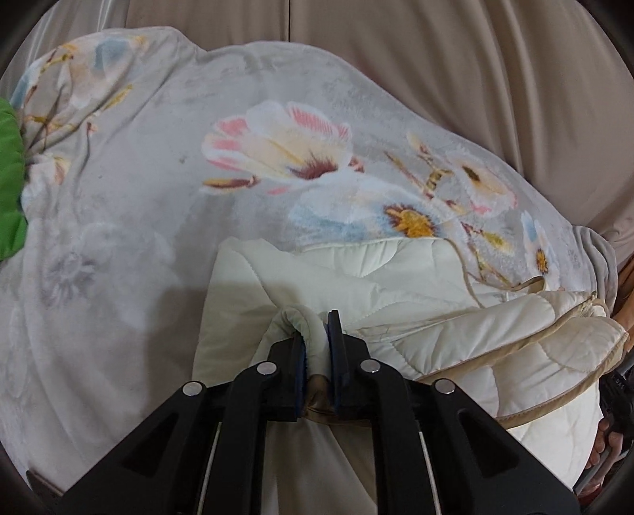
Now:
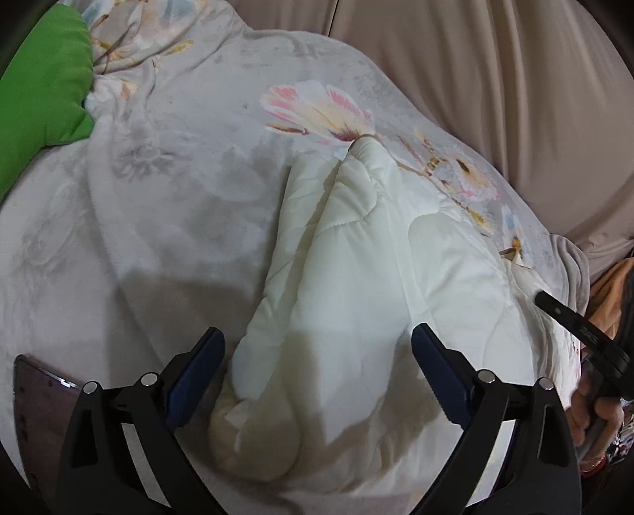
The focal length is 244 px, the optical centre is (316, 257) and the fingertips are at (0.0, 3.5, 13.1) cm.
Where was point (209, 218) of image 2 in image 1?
[126, 358]
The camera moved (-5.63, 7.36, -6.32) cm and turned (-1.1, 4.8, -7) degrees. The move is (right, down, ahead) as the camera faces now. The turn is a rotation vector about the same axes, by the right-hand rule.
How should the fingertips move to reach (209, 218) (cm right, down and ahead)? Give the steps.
Match in image 1: (126, 358)
Lens distortion: too large to triangulate
Depth ~ 15.9 cm
Right of the camera ~ -7.6 cm
Down from the camera ~ -2.8 cm
From the fingertips = (right, down, depth) - fingertips = (-7.6, -2.8, 15.9) - (0.0, 3.5, 13.1) = (-7.6, -6.3, 2.8) cm
Would the fingertips close on that exact spot? no
